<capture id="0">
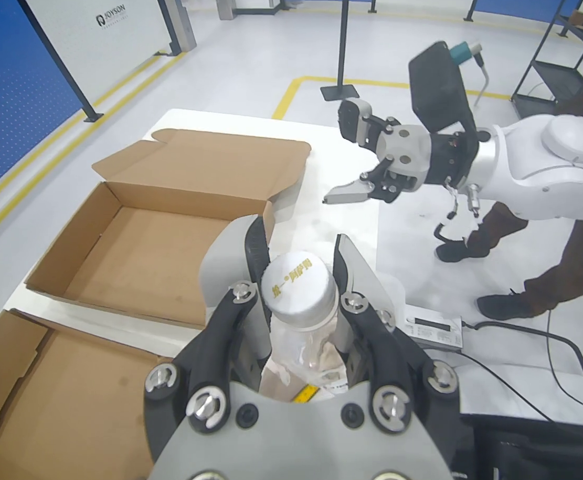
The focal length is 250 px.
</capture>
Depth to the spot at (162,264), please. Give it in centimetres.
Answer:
Roughly 43.5 cm.
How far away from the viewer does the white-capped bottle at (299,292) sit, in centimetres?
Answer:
The depth is 11.3 cm.
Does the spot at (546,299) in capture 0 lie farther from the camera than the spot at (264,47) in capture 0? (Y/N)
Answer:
N
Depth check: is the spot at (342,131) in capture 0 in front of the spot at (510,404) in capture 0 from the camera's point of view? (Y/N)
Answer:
Y
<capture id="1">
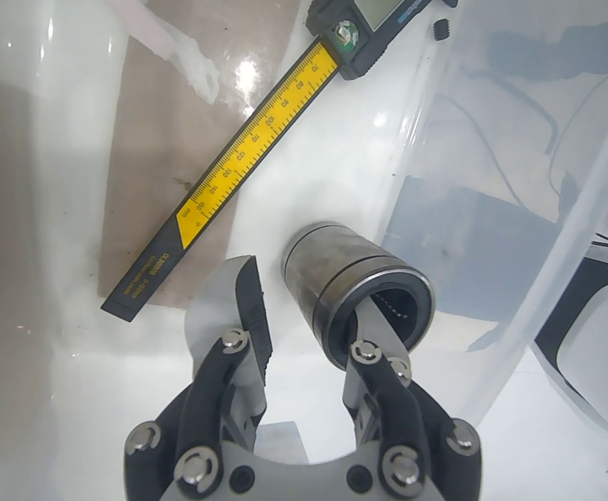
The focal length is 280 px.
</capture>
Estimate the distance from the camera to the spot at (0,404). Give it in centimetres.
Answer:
Looks like 10.6 cm.
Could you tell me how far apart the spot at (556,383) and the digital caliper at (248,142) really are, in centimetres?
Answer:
I'd say 50.8 cm.
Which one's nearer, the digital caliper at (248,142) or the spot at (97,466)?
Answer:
The digital caliper at (248,142).
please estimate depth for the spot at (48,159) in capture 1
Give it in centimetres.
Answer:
Close to 11.6 cm.
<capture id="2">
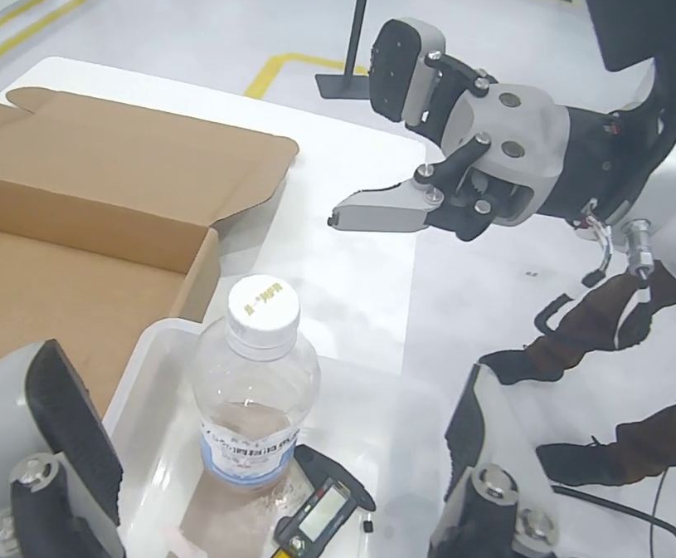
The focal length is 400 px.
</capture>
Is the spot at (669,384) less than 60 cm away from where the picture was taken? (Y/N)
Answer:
N
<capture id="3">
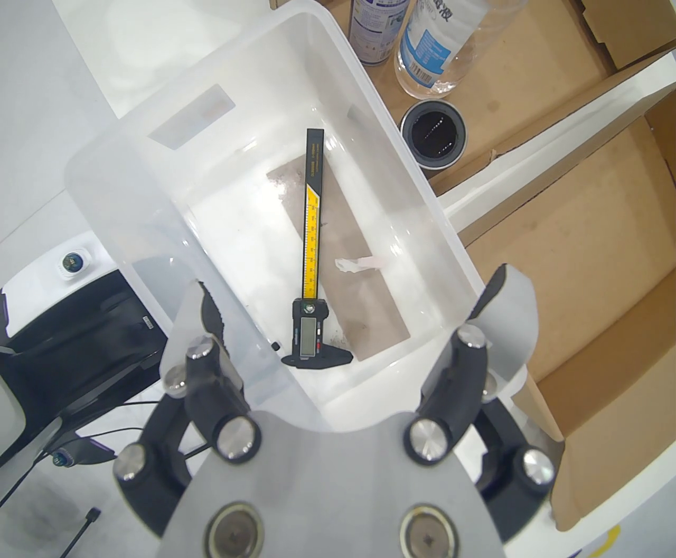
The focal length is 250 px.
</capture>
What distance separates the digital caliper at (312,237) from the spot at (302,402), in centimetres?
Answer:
About 17.1 cm.
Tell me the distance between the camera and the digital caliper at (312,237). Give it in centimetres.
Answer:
Its depth is about 24.5 cm.
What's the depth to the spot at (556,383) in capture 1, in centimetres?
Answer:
It's 36.2 cm away.
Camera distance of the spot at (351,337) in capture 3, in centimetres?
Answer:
Around 26.7 cm.
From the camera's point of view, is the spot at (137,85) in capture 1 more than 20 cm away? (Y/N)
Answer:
N
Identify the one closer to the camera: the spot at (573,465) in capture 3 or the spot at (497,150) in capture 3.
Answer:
The spot at (497,150) in capture 3 is closest.
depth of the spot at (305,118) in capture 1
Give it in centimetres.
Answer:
About 14.3 cm from the camera.
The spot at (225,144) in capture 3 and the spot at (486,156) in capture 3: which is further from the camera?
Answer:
That's the spot at (225,144) in capture 3.
